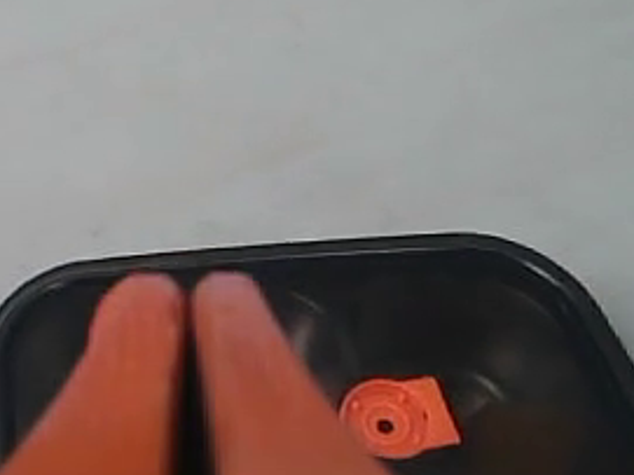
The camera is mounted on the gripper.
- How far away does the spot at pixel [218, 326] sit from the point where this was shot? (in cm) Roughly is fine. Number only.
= 10
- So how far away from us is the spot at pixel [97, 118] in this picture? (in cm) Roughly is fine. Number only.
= 57
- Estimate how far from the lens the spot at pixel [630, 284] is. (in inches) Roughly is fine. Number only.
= 22
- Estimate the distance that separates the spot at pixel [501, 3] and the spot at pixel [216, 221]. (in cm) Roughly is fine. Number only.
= 26
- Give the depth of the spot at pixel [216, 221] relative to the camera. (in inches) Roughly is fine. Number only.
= 21
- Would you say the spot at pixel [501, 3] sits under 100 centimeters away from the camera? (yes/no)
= yes
